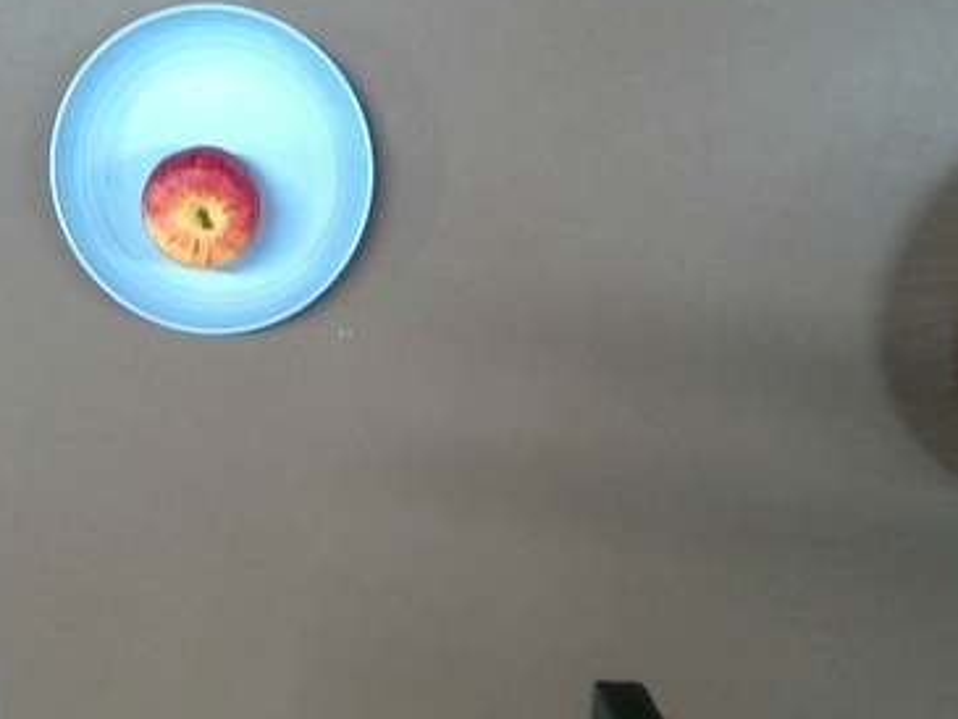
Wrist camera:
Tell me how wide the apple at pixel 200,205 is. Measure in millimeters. 68 millimeters or so.
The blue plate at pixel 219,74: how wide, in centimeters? 19.8 centimeters or so.
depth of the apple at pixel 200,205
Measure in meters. 0.589 meters or so.
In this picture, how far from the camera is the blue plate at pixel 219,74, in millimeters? About 628 millimeters.
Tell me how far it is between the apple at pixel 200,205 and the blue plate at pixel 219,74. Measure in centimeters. Close to 9.5 centimeters.
